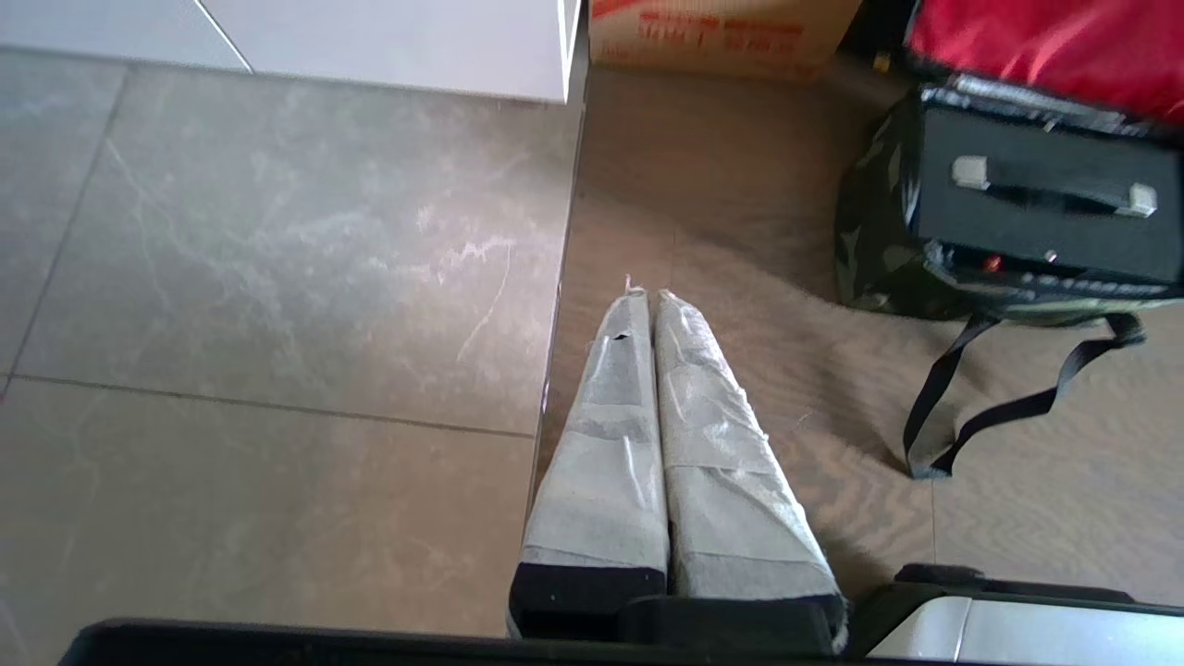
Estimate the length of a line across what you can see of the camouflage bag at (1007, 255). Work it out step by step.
Actual span ~ 34.5 cm
Opposite edges: (906, 97), (1080, 369)
Apparent span = sqrt((1080 - 906)**2 + (369 - 97)**2) = 323 px
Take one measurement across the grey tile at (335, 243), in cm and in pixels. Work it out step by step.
Actual span ~ 60.2 cm
Opposite edges: (80, 213), (558, 270)
Apparent span = sqrt((558 - 80)**2 + (270 - 213)**2) = 481 px
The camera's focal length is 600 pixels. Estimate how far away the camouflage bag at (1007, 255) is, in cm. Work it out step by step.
Distance from the camera = focal length * actual span / apparent span = 600 * 34.5 / 323 = 64.1 cm
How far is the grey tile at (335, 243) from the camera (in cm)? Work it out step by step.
Distance from the camera = focal length * actual span / apparent span = 600 * 60.2 / 481 = 75.1 cm
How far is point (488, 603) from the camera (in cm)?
62.6
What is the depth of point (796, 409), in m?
0.679
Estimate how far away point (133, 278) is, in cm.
71.4
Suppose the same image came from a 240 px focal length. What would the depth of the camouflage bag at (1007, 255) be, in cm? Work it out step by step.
Distance from the camera = focal length * actual span / apparent span = 240 * 34.5 / 323 = 25.6 cm
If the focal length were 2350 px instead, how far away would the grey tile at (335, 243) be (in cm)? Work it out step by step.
Distance from the camera = focal length * actual span / apparent span = 2350 * 60.2 / 481 = 294.1 cm
